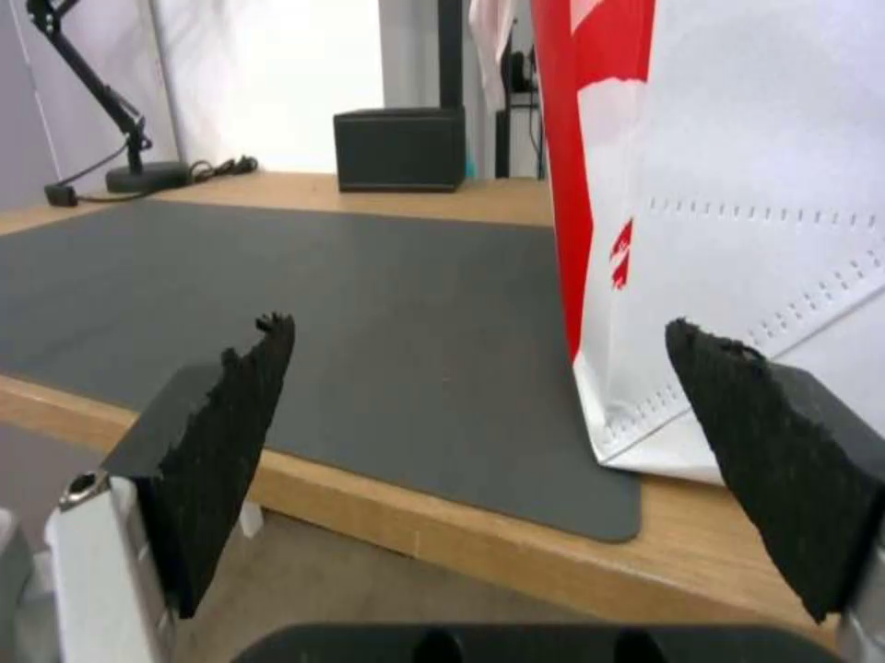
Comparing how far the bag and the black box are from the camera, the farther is the black box.
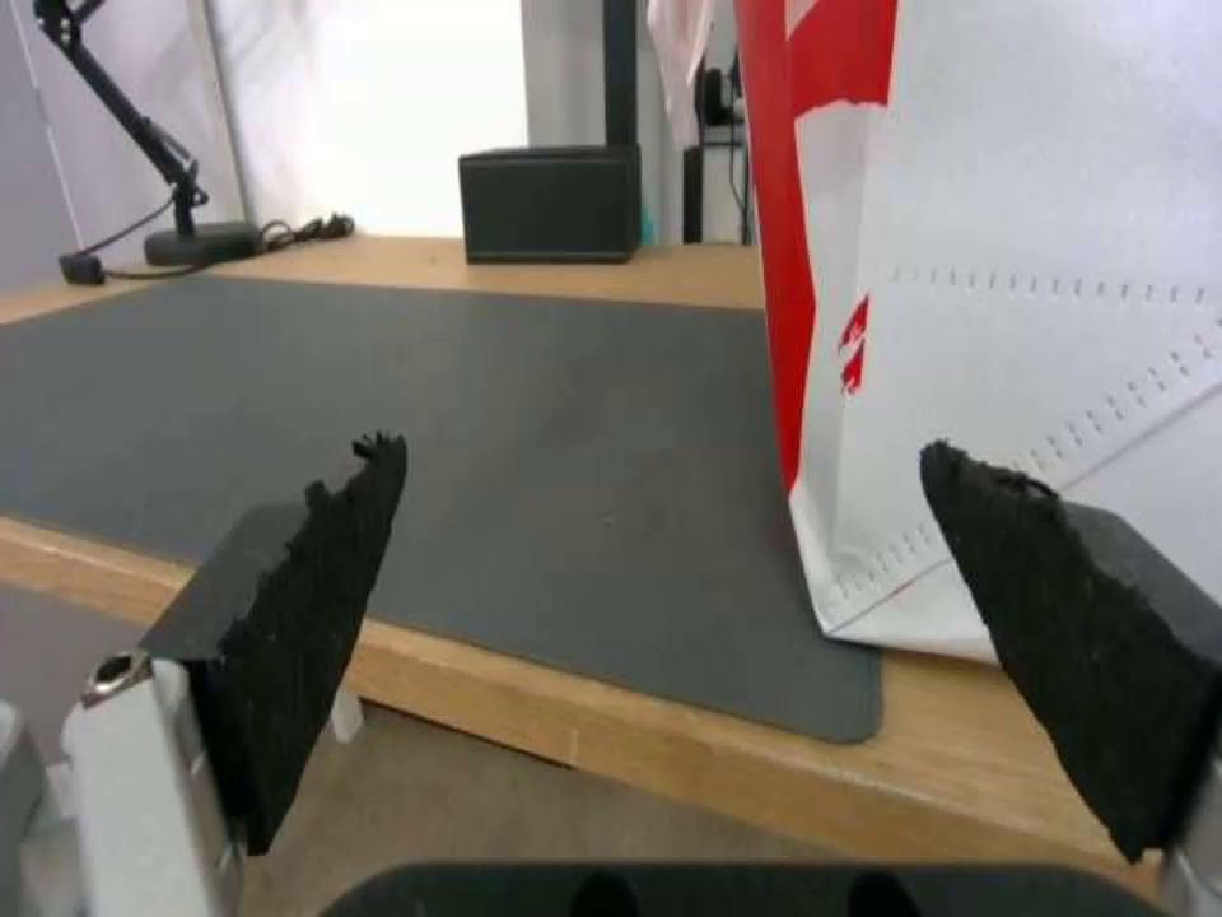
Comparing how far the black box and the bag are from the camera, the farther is the black box.
